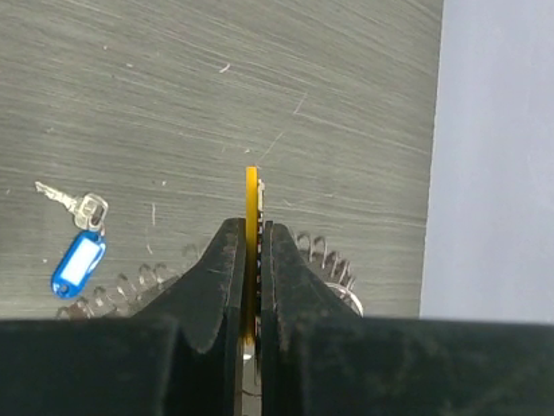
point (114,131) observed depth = 0.373 metres
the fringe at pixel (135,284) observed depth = 0.391 metres
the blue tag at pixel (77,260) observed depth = 0.355 metres
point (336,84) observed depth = 0.537 metres
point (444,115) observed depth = 0.705 metres
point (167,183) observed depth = 0.405 metres
